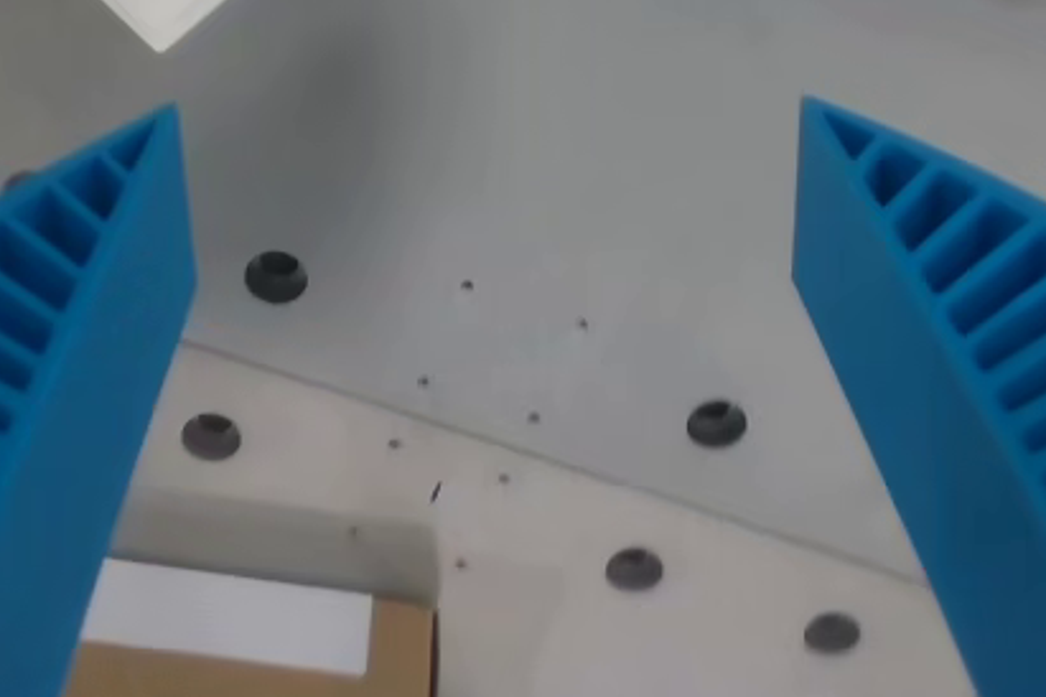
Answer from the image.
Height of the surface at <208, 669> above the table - 4.3 centimeters.
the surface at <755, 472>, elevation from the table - 0.0 centimeters.
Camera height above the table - 38.1 centimeters.
